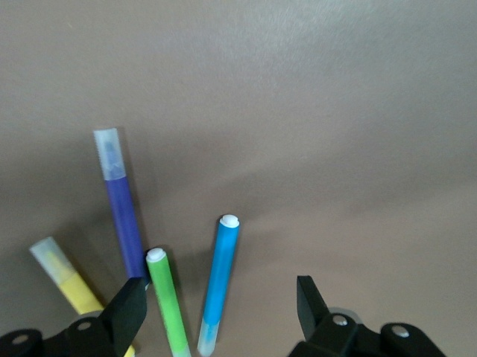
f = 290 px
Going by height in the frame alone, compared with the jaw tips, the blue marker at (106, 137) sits higher.
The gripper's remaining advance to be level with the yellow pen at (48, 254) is 5 centimetres.
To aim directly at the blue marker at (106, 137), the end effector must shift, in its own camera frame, up.
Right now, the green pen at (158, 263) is 8 centimetres from the gripper tips.
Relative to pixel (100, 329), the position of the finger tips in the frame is higher.
